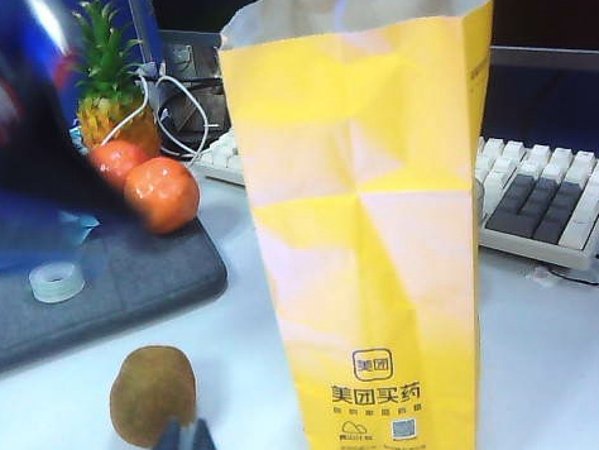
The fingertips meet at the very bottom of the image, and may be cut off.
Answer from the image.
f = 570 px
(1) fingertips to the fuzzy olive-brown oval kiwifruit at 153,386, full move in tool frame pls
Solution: Left 5.5 cm / down 22.6 cm / forward 20.6 cm.
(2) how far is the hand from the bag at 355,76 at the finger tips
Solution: About 16.7 cm.
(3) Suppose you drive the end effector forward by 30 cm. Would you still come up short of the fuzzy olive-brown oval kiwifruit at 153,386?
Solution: No.
